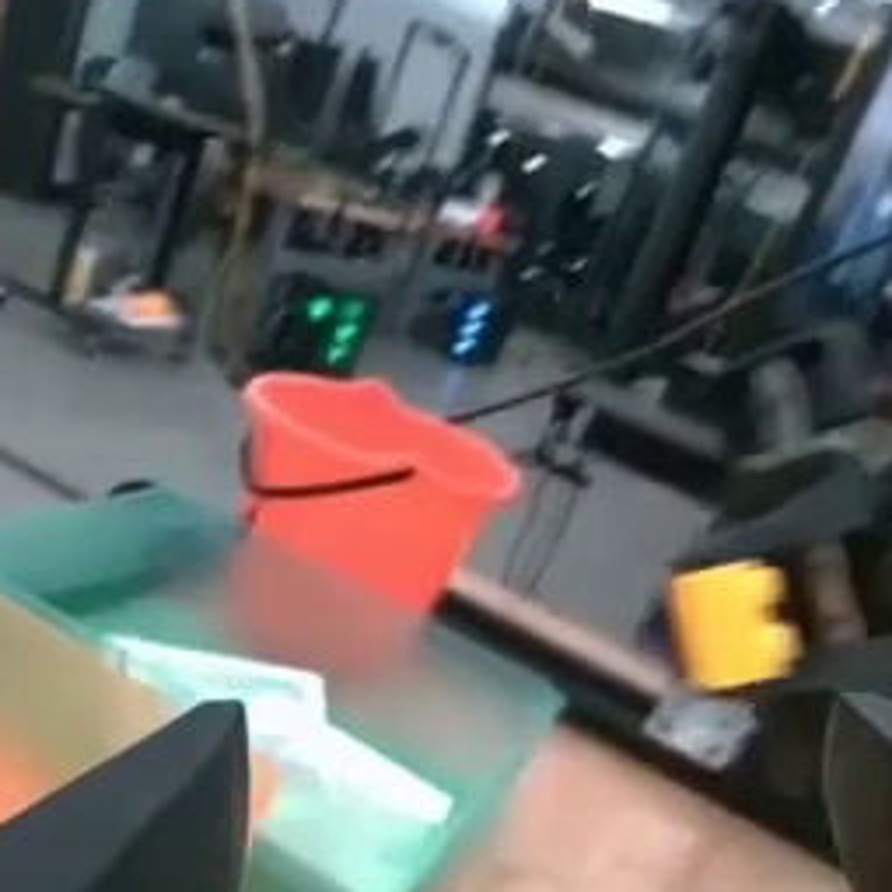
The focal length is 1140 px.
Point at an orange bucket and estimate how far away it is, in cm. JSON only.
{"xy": [376, 484], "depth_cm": 58.8}
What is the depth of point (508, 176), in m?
4.95
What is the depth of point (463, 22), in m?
4.79
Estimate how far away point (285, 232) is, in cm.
460.6
